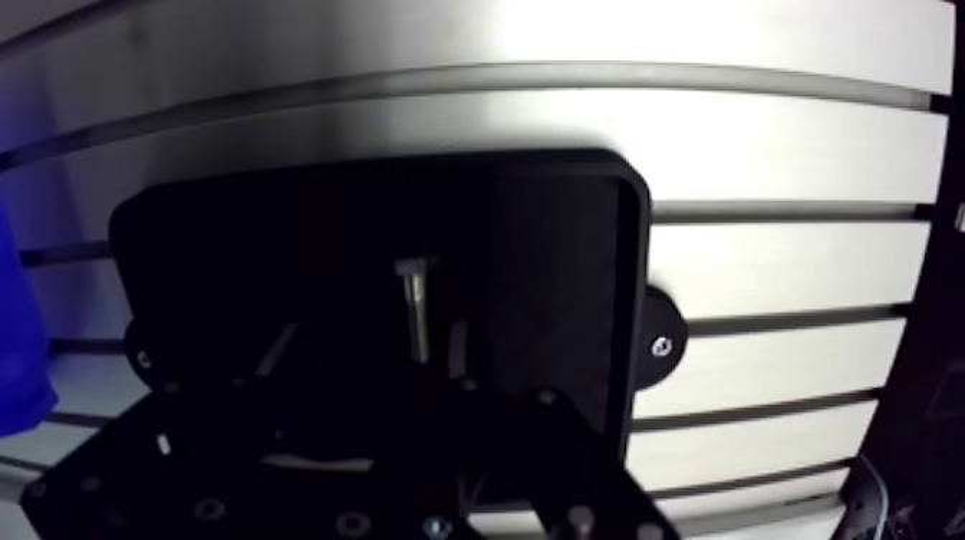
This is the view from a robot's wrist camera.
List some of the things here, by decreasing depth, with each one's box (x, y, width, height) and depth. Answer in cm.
- metal bolt: [651, 336, 22, 22], 20.4 cm
- blue plastic object: [0, 200, 57, 237], 20.2 cm
- black plastic tray: [111, 149, 540, 309], 19.4 cm
- metal bolt: [194, 498, 33, 25], 7.9 cm

